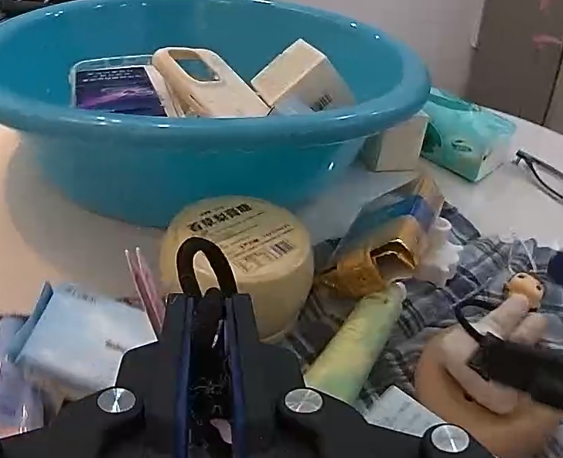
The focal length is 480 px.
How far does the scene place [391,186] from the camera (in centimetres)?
37.1

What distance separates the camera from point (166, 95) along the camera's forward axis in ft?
1.01

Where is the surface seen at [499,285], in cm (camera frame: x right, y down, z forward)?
(13.9, 3.8, 28.0)

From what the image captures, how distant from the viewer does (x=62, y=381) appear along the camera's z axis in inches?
6.00

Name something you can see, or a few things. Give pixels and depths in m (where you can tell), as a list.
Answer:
- round yellow tin (239, 249)
- cream box (304, 83): 0.354 m
- blue basin (130, 165): 0.231 m
- cream phone case (199, 83): 0.311 m

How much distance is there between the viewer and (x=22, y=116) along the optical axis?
0.20m

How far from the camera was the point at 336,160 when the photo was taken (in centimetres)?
27.7

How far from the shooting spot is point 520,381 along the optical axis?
15.2 centimetres

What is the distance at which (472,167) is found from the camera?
38.2 centimetres

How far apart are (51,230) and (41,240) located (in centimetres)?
1.2

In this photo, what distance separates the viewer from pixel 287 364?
92 mm

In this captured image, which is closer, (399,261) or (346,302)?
(399,261)

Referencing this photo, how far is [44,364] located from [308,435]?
4.72 inches

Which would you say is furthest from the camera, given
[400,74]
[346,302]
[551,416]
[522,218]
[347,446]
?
[522,218]

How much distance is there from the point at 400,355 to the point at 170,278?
12.2cm

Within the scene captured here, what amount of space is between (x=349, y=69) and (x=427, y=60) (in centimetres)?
156.1

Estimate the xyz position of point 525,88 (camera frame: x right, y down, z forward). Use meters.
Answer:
(0.940, -0.496, 1.575)
